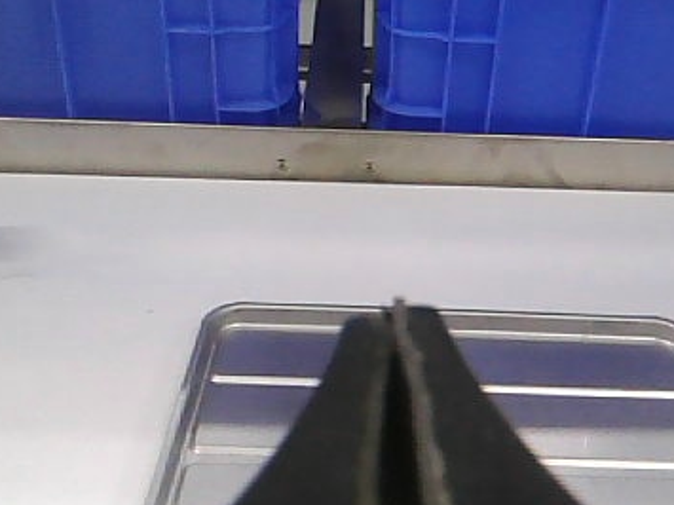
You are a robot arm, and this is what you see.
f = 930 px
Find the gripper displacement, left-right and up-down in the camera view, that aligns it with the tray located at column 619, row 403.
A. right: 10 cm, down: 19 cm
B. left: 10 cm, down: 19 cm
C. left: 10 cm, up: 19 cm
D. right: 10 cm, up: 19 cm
A. right: 10 cm, down: 19 cm
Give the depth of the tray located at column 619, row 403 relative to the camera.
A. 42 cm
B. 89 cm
A. 42 cm
